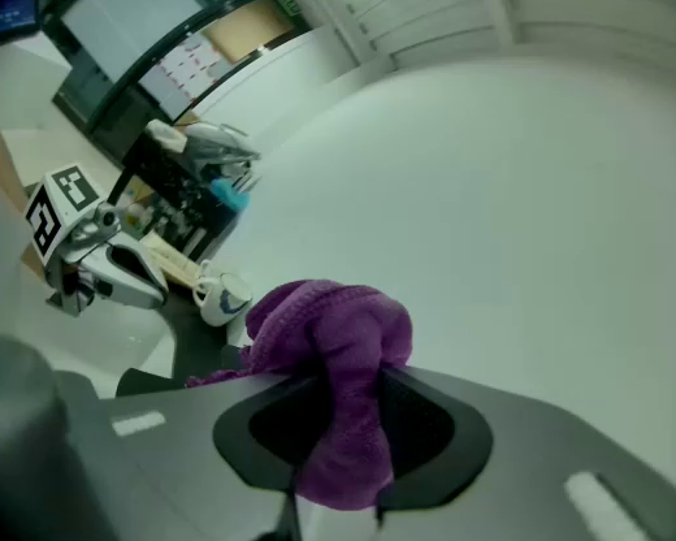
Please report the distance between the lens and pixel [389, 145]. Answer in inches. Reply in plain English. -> Pixel [389, 145] has a depth from the camera of 17.8 inches.
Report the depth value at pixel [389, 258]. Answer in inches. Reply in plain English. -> From where the picture was taken, pixel [389, 258] is about 10.1 inches away.
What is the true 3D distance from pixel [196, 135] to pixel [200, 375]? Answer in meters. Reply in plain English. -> Going straight from pixel [196, 135] to pixel [200, 375] covers 1.159 meters.
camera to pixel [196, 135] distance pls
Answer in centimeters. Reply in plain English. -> Pixel [196, 135] lies at roughly 80.7 centimeters from the camera.
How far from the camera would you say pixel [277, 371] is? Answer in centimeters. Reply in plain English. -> Along the camera's viewing axis, pixel [277, 371] is 8.9 centimeters out.
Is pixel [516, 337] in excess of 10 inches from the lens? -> no
